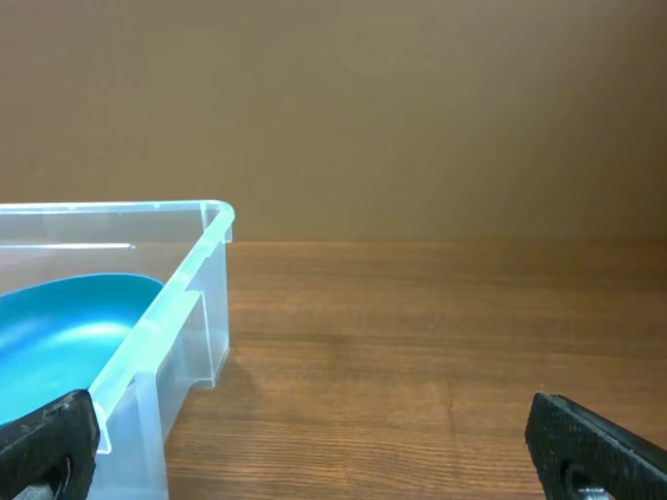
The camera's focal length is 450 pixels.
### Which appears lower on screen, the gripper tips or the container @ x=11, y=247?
The gripper tips are lower in the picture.

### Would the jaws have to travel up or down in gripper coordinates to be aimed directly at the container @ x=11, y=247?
It's down in the gripper's frame.

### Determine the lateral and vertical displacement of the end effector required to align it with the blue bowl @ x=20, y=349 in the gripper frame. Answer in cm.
Move 25.8 cm left and 16.3 cm down.

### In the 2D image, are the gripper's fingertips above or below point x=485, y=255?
In the 2D image, the gripper's fingertips are below point x=485, y=255.

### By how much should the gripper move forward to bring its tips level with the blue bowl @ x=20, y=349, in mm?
About 234 mm, forward only.

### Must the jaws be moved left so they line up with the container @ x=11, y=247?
yes

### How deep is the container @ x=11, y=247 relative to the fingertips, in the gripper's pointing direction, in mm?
It's 308 mm.

